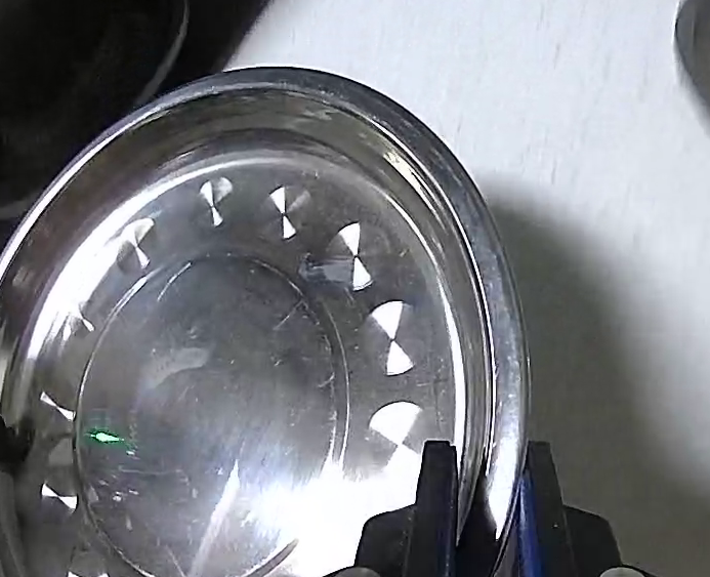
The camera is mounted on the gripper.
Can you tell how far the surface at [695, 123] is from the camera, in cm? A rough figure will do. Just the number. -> 22
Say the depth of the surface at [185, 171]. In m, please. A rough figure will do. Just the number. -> 0.19
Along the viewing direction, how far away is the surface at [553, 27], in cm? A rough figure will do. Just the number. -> 27
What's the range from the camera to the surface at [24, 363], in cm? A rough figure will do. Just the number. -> 19
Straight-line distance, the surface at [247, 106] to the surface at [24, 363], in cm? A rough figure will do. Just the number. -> 11
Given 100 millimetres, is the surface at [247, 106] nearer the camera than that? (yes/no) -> No
